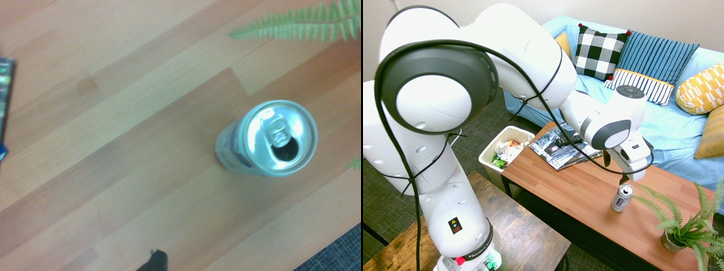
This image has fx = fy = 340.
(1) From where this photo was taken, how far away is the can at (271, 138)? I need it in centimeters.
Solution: 24.2 cm, roughly.
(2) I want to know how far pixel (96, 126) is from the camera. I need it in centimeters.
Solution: 36.5 cm.
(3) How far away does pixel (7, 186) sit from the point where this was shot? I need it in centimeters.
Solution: Close to 35.5 cm.
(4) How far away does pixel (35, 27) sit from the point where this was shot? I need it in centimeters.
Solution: Estimated at 37.5 cm.
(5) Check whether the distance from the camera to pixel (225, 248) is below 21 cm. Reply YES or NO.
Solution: NO.
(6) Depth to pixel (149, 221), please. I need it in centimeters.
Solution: I'd estimate 35.8 cm.
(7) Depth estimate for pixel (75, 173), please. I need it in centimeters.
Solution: Somewhere near 35.9 cm.
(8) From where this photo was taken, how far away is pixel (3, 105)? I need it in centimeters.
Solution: Somewhere near 35.8 cm.
